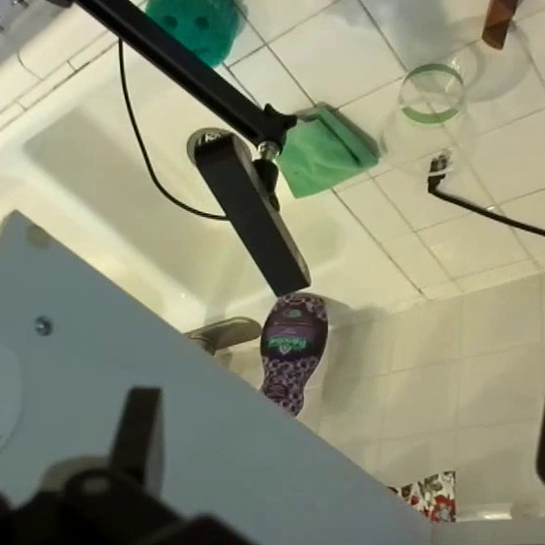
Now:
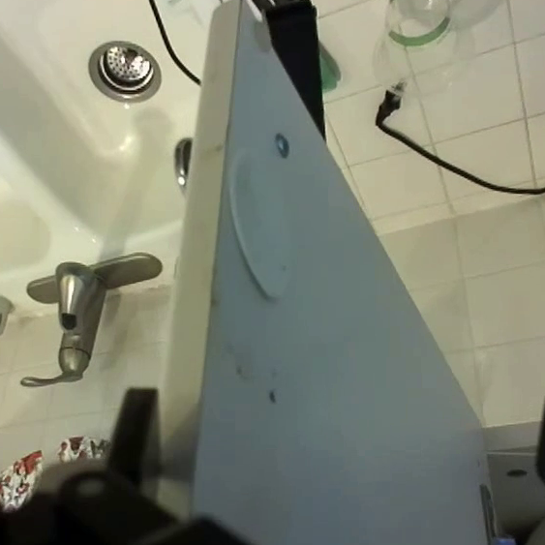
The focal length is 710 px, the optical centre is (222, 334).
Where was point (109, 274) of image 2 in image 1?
[217, 336]
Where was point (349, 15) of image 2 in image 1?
[376, 97]
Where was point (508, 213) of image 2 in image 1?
out of view
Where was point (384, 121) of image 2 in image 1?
[437, 188]
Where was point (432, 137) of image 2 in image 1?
[494, 199]
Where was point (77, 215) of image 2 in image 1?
[183, 283]
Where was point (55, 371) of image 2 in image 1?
hidden
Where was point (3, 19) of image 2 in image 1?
[108, 122]
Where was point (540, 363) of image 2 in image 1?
out of view
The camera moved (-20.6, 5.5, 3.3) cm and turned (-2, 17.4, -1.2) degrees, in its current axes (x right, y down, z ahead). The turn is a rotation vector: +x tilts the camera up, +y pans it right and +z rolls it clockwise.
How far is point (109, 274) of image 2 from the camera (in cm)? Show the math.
Same point in image 1: (217, 336)
Lens distortion: small
Without the rotation = (217, 336) rotated by (2, -17.4, 1.2) degrees = (-6, 308)
Disparity in x = -6 − 109 = -115 px
Pixels from centre = -6 − 222 = -228 px
Depth = (focal length × move right − pixels from centre × move ahead) ÷ disparity = (710 × (-20.6) − (-228) × 3.3) ÷ (-115) = (-14626 − (-752.4)) ÷ (-115) = -13873.6 ÷ (-115) = 120.6 cm
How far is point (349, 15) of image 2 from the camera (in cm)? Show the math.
Same point in image 1: (376, 97)
Lens distortion: small
Without the rotation = (376, 97) rotated by (2, -17.4, 1.2) degrees = (164, 75)
Disparity in x = 164 − 349 = -185 px
Pixels from centre = 164 − 222 = -58 px
Depth = (focal length × move right − pixels from centre × move ahead) ÷ disparity = (710 × (-20.6) − (-58) × 3.3) ÷ (-185) = (-14626 − (-191.4)) ÷ (-185) = -14434.6 ÷ (-185) = 78.0 cm
